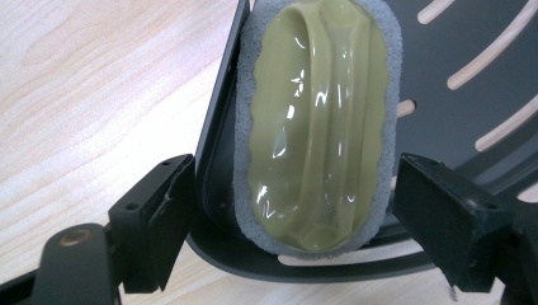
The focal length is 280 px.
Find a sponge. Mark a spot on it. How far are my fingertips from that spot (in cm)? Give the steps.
Where the fingertips would meet: pixel (292, 170), depth ≈ 11.4 cm
Sponge: pixel (289, 225), depth ≈ 12.0 cm
Forward = object depth − fingertip depth = 12.0 − 11.4 = 0.6 cm
Right of the fingertips ≈ -0.1 cm
Down from the fingertips ≈ 2.4 cm
Straight-line distance = √(forward² + right² + down²) = √(0.6² + (-0.1)² + 2.4²) = 2.5 cm
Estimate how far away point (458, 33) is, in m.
0.153
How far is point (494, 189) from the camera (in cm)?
16.1
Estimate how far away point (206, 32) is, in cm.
15.0
